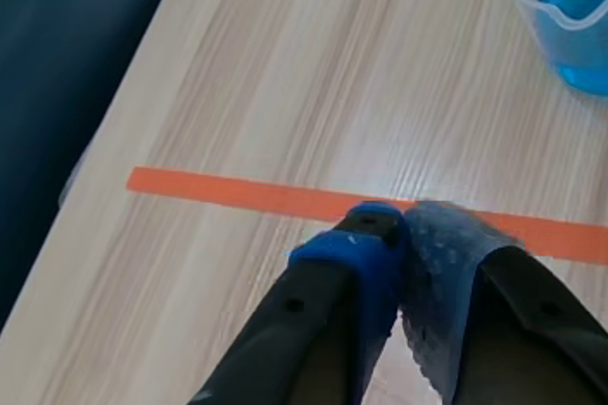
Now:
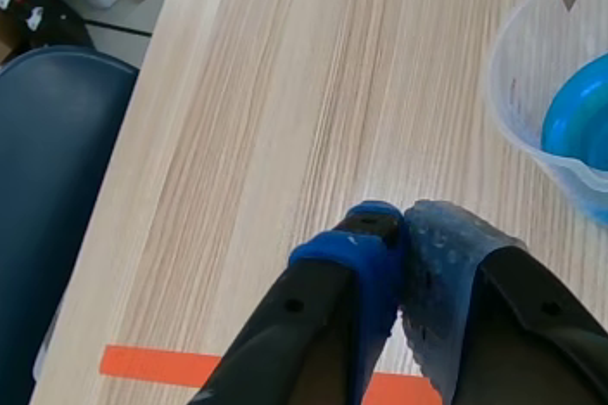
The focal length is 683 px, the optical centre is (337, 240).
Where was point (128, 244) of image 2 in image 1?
[164, 85]
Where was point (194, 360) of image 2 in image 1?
[212, 181]
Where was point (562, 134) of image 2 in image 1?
hidden
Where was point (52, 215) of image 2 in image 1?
[96, 57]
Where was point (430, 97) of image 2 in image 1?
out of view
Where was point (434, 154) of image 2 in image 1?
[445, 28]
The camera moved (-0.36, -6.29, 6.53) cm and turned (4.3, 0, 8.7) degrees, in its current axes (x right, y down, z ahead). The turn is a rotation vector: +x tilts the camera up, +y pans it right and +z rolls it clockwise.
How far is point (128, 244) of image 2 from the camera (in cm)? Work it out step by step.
In image 1: (164, 85)
Lens distortion: small
Corrected for the turn = (164, 85) rotated by (-4.3, 0, -8.7) degrees = (149, 165)
Disparity in y = 165 - 244 = -79 px
Pixels from centre = 165 - 240 = -75 px
Depth = (focal length * move down - pixels from centre * move ahead) / disparity = (683 * (-6.29) - (-75) * 6.53) / (-79) = (-4296.07 - (-489.75)) / (-79) = -3806.32 / (-79) = 48.2 cm
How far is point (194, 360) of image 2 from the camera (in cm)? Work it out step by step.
In image 1: (212, 181)
Lens distortion: small
Corrected for the turn = (212, 181) rotated by (-4.3, 0, -8.7) degrees = (209, 252)
Disparity in y = 252 - 360 = -108 px
Pixels from centre = 252 - 240 = 12 px
Depth = (focal length * move down - pixels from centre * move ahead) / disparity = (683 * (-6.29) - 12 * 6.53) / (-108) = (-4296.07 - 78.36) / (-108) = -4374.43 / (-108) = 40.5 cm
